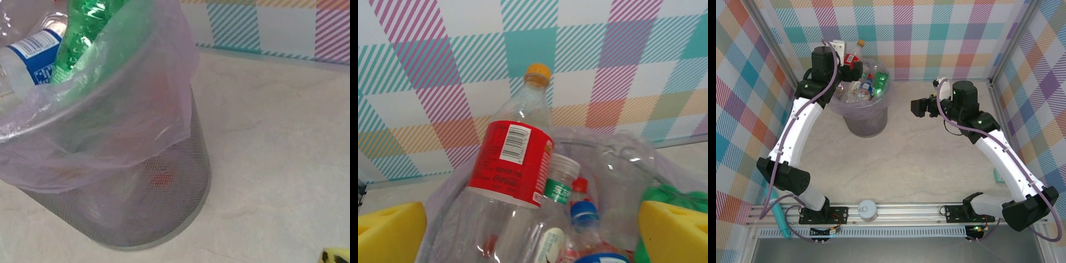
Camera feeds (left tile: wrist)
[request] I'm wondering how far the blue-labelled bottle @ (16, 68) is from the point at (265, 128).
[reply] roughly 36.3 cm
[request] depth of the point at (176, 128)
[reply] roughly 30.8 cm
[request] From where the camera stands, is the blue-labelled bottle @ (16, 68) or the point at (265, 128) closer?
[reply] the blue-labelled bottle @ (16, 68)
